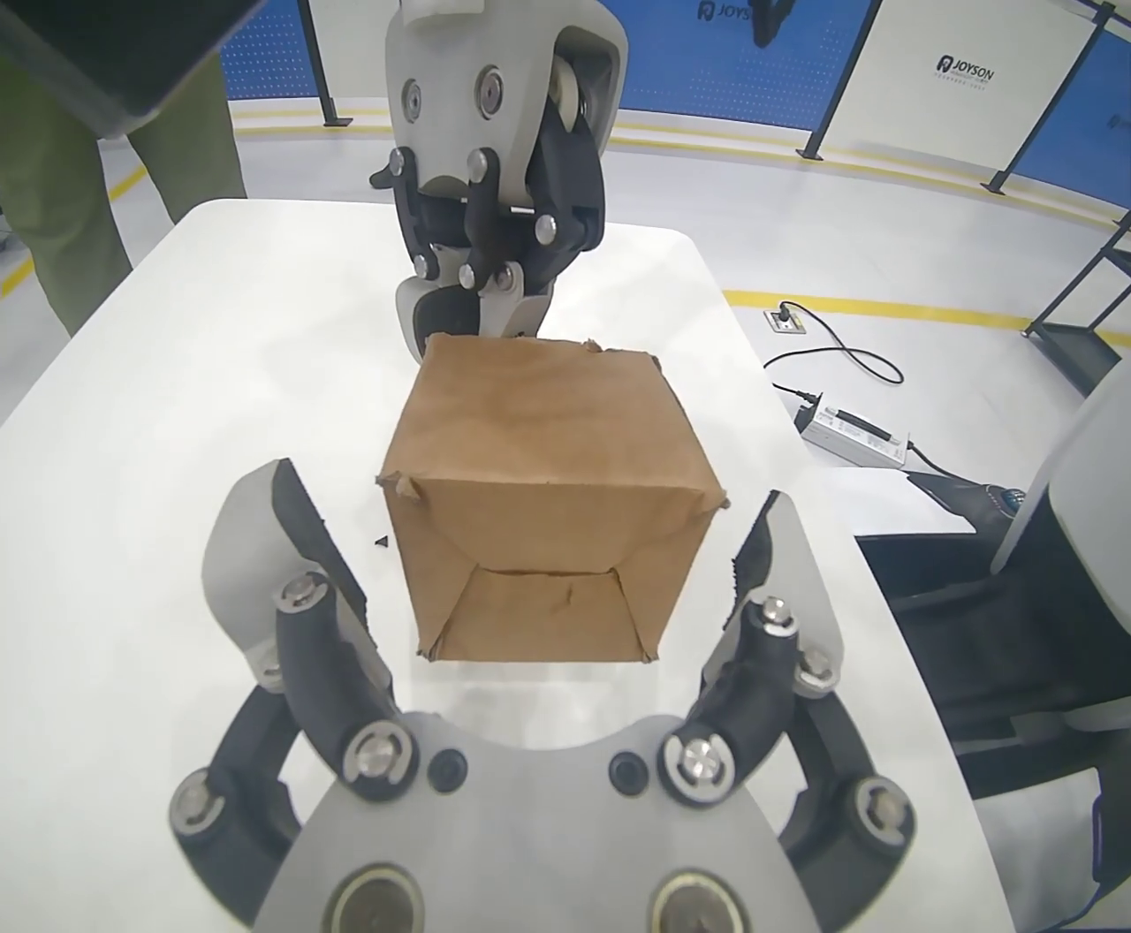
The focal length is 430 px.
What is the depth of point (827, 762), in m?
0.067
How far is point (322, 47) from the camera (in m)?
2.067
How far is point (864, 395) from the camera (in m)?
1.307
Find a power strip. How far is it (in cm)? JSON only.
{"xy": [823, 422], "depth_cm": 109.5}
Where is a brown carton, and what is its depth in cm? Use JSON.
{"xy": [555, 494], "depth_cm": 9.7}
